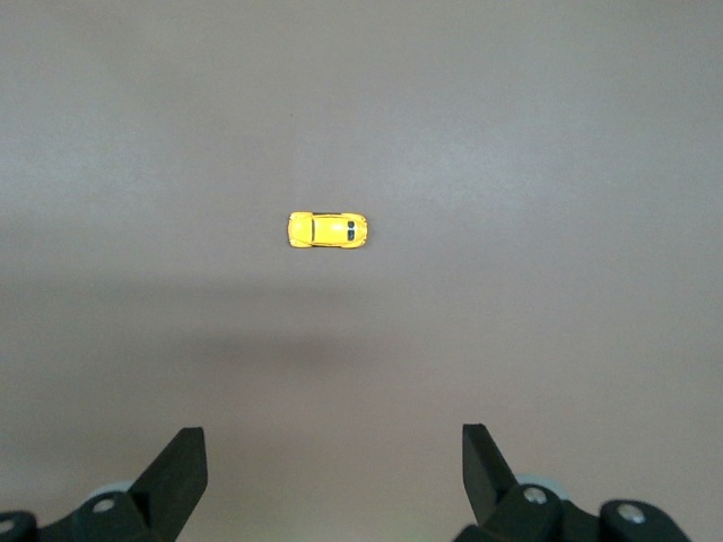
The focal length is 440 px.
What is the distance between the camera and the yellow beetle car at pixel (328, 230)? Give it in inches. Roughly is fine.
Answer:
22
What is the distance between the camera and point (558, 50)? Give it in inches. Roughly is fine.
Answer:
22
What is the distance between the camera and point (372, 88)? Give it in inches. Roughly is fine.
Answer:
23
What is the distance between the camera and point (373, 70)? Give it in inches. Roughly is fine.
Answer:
23
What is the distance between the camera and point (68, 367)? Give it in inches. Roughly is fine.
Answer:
25
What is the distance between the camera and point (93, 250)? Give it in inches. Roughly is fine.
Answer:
24
